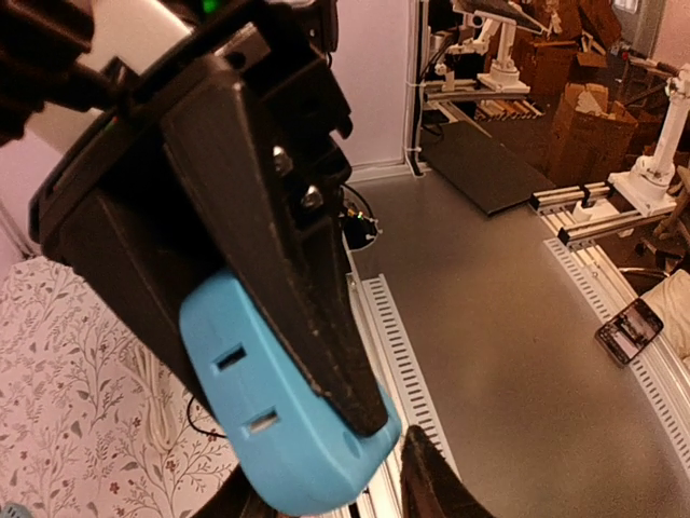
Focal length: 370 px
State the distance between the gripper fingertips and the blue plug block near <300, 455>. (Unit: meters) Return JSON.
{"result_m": 0.044}
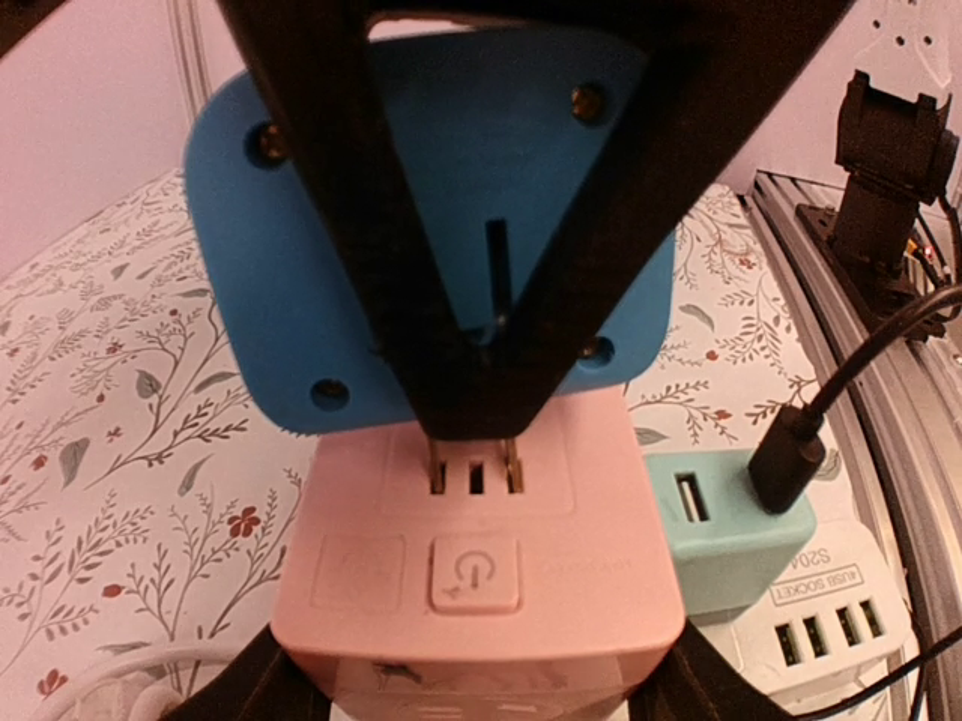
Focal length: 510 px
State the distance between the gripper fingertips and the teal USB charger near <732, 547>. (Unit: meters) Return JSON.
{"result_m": 0.051}
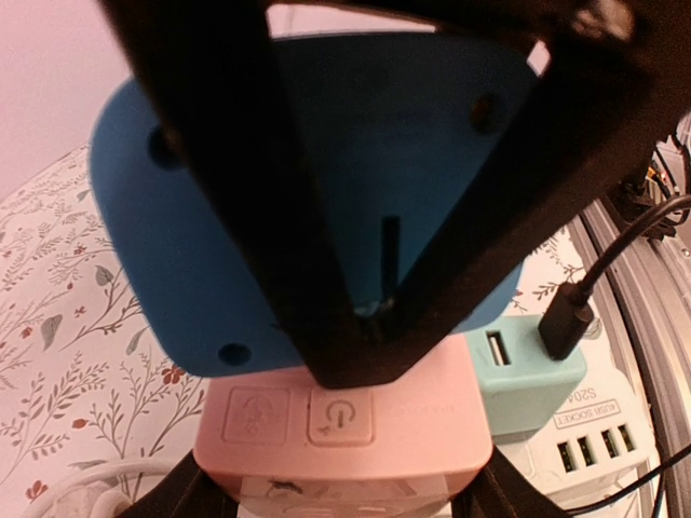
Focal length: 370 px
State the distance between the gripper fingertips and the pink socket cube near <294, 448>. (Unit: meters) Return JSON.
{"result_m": 0.037}
